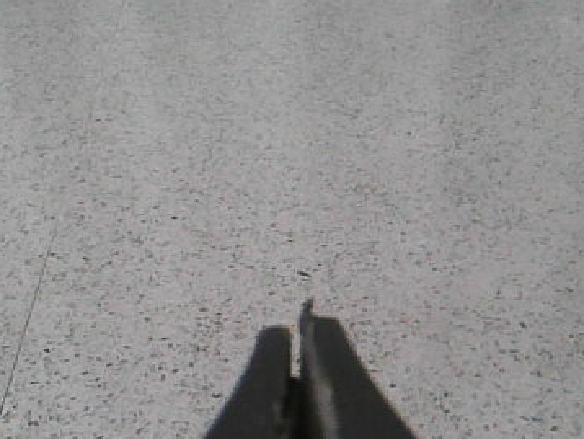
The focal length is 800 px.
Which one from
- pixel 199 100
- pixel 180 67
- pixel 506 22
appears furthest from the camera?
pixel 506 22

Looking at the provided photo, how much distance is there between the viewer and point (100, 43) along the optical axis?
0.576 m

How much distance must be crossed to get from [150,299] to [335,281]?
85 mm

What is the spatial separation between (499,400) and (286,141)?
0.207 m

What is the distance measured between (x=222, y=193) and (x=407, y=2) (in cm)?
27.9

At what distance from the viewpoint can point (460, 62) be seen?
1.786 feet

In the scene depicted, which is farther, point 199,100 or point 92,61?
point 92,61

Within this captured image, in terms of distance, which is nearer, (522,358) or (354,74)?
(522,358)

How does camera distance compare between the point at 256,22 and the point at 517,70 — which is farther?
the point at 256,22

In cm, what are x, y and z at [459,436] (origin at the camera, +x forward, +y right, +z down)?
(31.0, 6.3, 8.1)

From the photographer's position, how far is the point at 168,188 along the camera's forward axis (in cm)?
43.5

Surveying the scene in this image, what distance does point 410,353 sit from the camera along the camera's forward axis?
34.2 cm

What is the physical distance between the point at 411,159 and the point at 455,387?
0.161 m

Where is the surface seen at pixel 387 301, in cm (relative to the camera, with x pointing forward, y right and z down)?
(36.6, 4.3, 3.7)

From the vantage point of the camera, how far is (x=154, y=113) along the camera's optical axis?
498 millimetres

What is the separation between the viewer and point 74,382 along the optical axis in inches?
13.11

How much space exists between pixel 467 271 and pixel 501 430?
87 mm

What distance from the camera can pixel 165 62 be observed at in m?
0.551

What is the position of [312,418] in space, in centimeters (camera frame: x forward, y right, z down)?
(9.0, 0.2, 2.2)

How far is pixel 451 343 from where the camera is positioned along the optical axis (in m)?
0.346

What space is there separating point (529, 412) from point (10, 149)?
31.7 cm

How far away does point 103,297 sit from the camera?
37.1cm

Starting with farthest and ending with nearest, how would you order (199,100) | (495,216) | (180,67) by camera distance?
(180,67) → (199,100) → (495,216)
